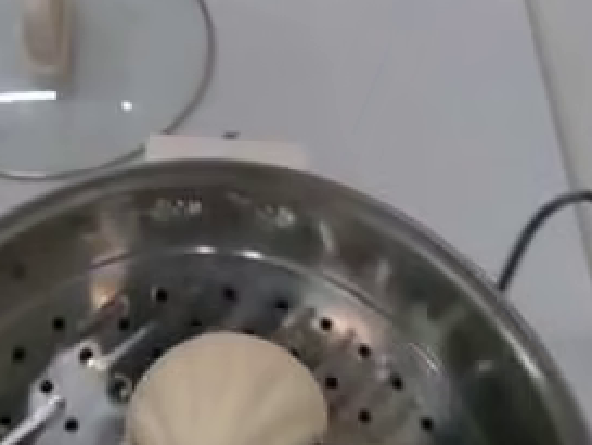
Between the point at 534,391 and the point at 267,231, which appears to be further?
the point at 267,231

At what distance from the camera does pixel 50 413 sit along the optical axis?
318 millimetres

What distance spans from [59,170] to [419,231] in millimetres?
326

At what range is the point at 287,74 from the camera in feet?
2.113

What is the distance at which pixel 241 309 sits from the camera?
35.7 centimetres

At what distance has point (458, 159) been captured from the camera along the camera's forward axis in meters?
0.632

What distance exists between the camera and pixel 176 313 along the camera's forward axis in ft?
1.151

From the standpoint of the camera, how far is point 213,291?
0.356 metres

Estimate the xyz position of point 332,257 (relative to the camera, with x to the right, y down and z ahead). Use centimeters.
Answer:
(1.6, 1.7, 35.0)

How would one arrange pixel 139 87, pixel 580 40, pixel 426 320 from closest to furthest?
pixel 426 320 < pixel 139 87 < pixel 580 40

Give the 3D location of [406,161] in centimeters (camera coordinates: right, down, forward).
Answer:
(8.8, -4.8, 62.0)

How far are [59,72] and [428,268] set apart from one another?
0.383 metres

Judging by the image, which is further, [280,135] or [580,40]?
[580,40]

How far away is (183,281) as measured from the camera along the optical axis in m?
0.353

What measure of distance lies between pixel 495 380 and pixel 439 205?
302mm

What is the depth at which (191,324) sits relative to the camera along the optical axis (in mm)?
351

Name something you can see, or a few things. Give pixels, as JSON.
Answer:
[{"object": "baozi", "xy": [228, 420]}]

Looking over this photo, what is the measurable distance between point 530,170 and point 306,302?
34.7 cm
